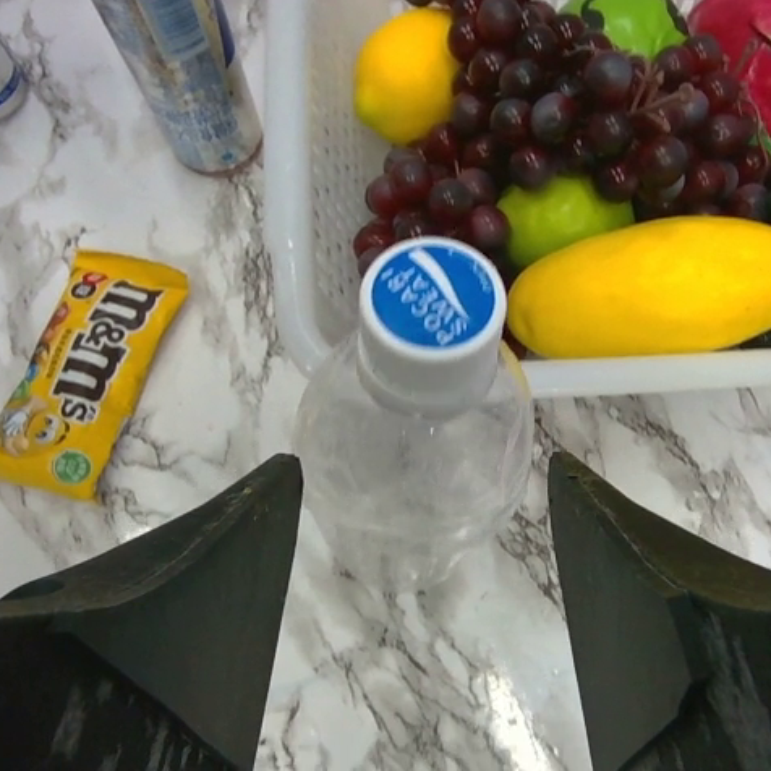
Q: If this were one lens of a stereo pair, which would show the smaller disparity between left and right images: the bottle at pixel <413, 438> or the yellow candy packet at pixel <52, 438>?
A: the yellow candy packet
Q: After rotating the photo 90 degrees clockwise, is the bottle at pixel <413, 438> higher or lower than the yellow candy packet at pixel <52, 438>?
A: lower
Q: Suppose a leash fixed at the camera lets a toy go as far as the yellow candy packet at pixel <52, 438> at most. Could the toy get to the cap at pixel <431, 292>?
A: yes
Q: If only the left half of the picture were blacked out, would the yellow candy packet at pixel <52, 438> be mostly blacked out too?
A: yes
